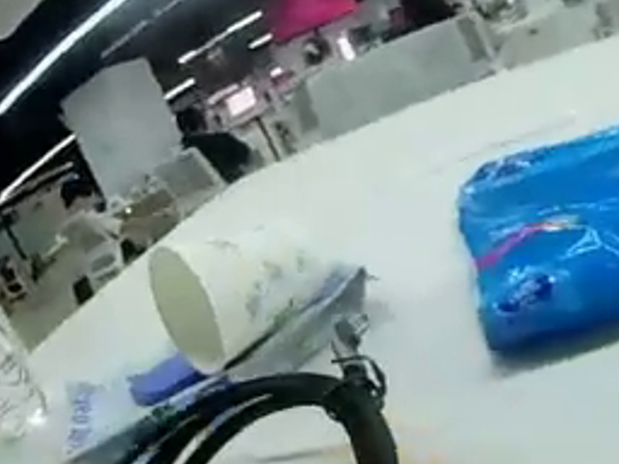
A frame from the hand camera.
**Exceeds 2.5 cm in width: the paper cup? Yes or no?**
yes

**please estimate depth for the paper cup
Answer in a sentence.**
I'd say 23.2 cm.

